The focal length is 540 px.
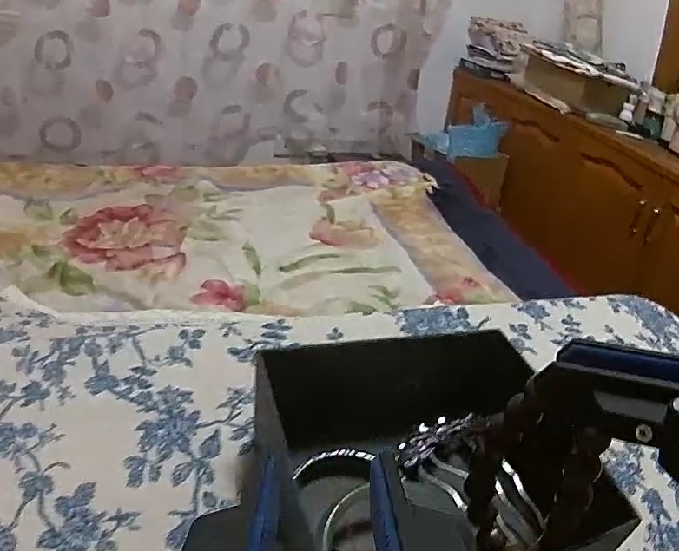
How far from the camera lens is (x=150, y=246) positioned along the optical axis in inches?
38.53

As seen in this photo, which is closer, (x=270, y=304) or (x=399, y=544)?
(x=399, y=544)

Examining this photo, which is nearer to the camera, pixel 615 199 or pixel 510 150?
pixel 615 199

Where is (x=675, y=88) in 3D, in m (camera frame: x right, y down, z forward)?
(1.242, -0.735, 1.623)

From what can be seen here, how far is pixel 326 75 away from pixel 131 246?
1.314 m

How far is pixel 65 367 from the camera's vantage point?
280 mm

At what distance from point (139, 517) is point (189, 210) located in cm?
98.0

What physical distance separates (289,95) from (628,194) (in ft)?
4.214

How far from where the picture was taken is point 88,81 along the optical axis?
1.698 m

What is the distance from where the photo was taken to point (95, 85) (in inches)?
67.58

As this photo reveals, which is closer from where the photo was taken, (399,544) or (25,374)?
(399,544)

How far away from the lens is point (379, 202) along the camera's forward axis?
127.1cm

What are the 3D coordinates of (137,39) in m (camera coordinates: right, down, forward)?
(-0.712, -0.868, 1.697)

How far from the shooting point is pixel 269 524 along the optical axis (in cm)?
9.0

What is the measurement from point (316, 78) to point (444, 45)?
594 millimetres

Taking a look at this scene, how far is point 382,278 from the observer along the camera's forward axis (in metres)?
0.972

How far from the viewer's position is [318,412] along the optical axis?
24.9cm
